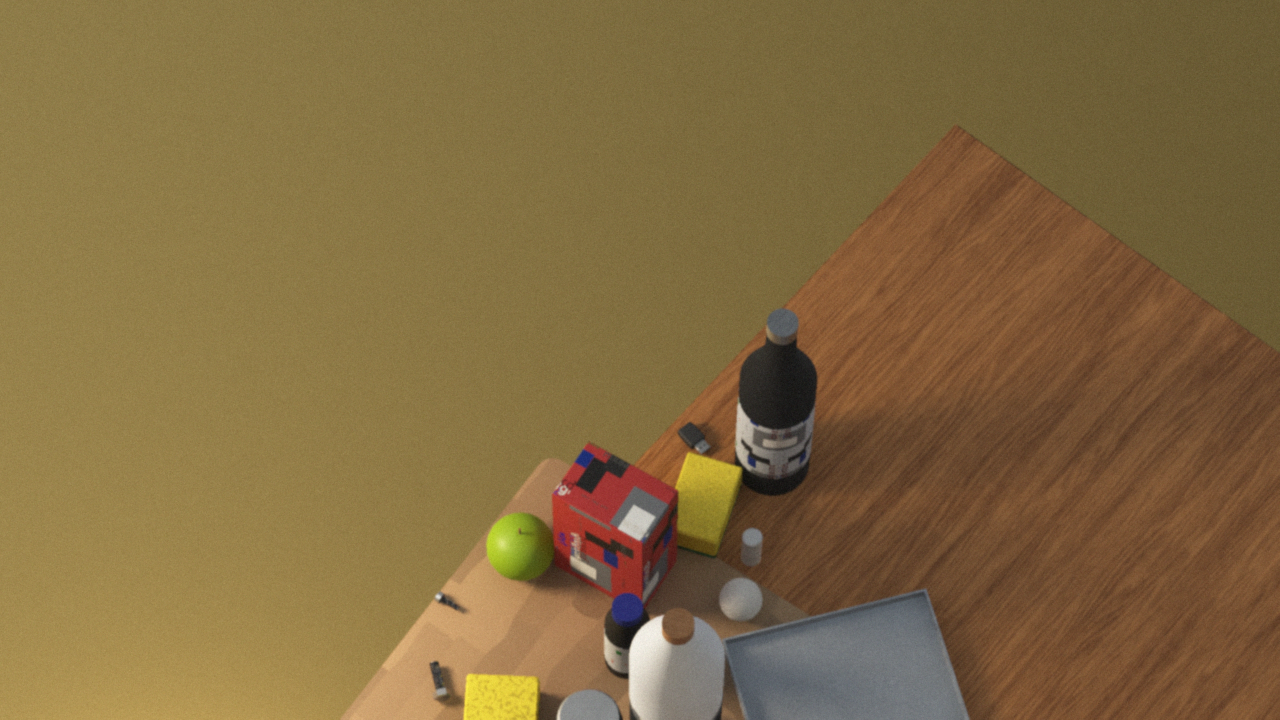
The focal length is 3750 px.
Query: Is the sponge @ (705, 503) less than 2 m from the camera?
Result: Nope
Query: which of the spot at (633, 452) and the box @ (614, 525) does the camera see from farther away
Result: spot at (633, 452)
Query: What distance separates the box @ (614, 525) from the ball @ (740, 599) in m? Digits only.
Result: 0.18
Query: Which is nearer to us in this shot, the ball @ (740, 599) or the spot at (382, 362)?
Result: ball @ (740, 599)
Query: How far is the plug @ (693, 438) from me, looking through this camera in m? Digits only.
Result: 3.81
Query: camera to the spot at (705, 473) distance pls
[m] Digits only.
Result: 3.76
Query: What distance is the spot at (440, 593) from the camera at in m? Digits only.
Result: 3.73
